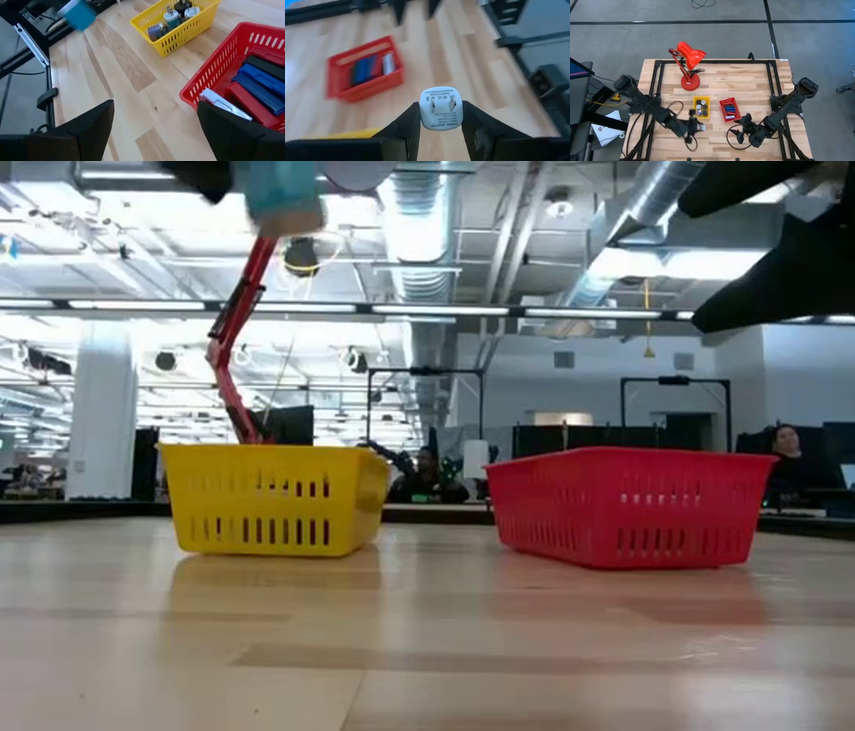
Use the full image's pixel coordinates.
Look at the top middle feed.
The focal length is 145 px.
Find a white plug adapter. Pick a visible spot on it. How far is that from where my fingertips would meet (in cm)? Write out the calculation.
Where the fingertips would meet: pixel (441, 107), depth: about 11.0 cm
White plug adapter: pixel (441, 108), depth: about 9.7 cm
Ahead = object depth - fingertip depth = 9.7 - 11.0 = -1.3 cm
Right of the fingertips: about -0.2 cm
Down from the fingertips: about -0.1 cm
Straight-line distance = sqrt(ahead^2 + right^2 + down^2) = sqrt((-1.3)^2 + (-0.2)^2 + (-0.1)^2) = 1.3 cm
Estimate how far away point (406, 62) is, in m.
0.354
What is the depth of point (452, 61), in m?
0.338
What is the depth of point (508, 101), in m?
0.269
